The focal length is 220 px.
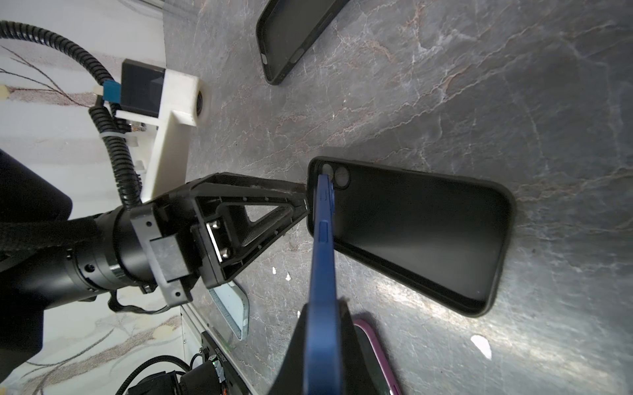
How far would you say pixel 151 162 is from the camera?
14.8cm

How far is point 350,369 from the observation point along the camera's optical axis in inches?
2.42

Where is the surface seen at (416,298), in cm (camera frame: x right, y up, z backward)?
(6.4, -7.2, -15.8)

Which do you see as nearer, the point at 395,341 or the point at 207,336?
the point at 395,341

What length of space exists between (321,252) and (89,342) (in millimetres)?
788

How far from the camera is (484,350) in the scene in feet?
0.431

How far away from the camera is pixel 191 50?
1.435ft

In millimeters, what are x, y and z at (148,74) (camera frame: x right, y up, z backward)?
(-114, 70, -144)

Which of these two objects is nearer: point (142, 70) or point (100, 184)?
point (142, 70)

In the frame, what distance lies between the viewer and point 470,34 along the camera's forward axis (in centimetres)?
12.4

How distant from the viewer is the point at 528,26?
0.108 meters

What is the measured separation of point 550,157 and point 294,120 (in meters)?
0.196

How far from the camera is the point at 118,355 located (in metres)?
0.573

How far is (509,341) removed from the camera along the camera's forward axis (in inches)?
4.84

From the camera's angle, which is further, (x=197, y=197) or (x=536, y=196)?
(x=197, y=197)

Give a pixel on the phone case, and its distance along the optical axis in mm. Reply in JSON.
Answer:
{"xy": [421, 232], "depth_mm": 151}

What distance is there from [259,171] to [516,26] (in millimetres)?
261

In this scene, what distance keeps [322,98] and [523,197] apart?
0.160 m
